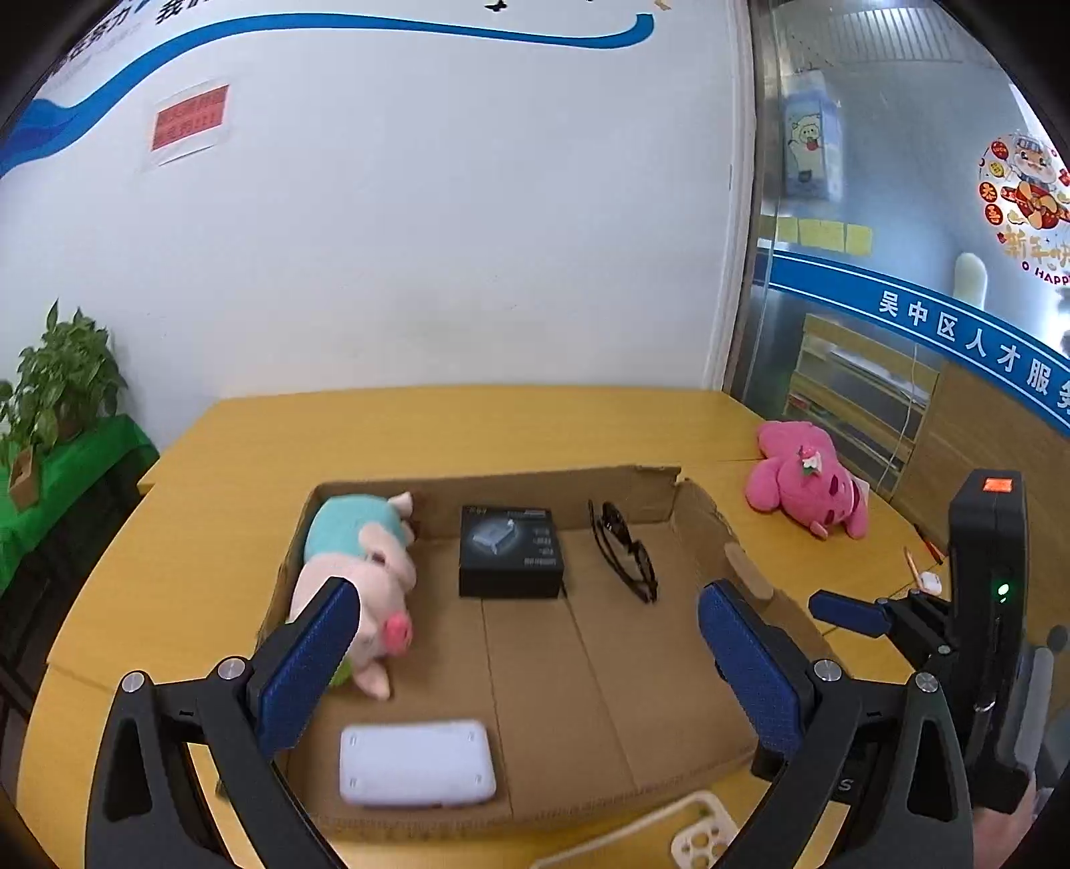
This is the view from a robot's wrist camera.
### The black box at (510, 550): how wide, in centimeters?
10.0

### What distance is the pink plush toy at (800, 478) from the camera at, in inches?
20.5

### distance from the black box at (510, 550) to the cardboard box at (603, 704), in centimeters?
17.4

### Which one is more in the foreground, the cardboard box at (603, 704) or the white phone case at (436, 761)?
white phone case

